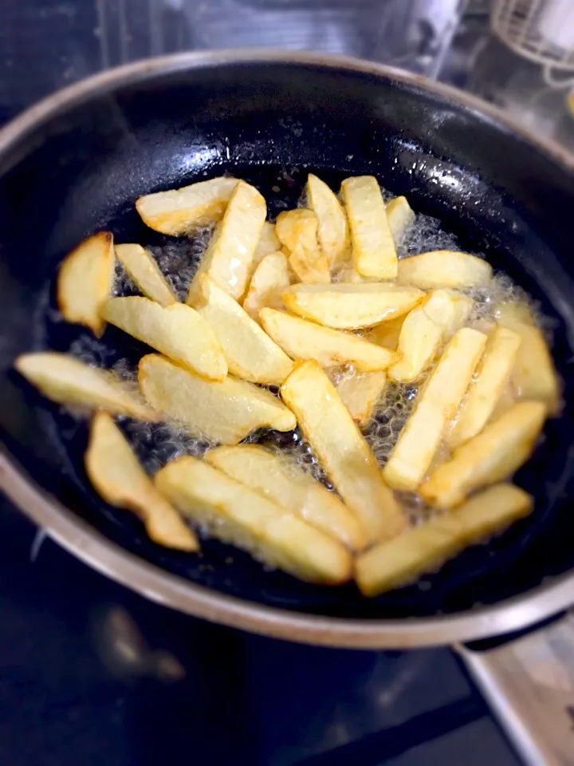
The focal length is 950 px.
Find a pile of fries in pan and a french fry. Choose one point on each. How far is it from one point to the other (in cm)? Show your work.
Pile of fries in pan: pixel (294, 350), depth ≈ 37.5 cm
French fry: pixel (253, 522), depth ≈ 32.5 cm
Gap across the image ≈ 6.2 cm
Depth gap = 37.5 - 32.5 = 5.0 cm
Distance = √(gap across the image² + depth gap²) = √(6.2² + 5.0²) = 8.0 cm
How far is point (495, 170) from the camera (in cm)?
45.5
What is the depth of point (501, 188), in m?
0.457
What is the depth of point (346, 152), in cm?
47.3
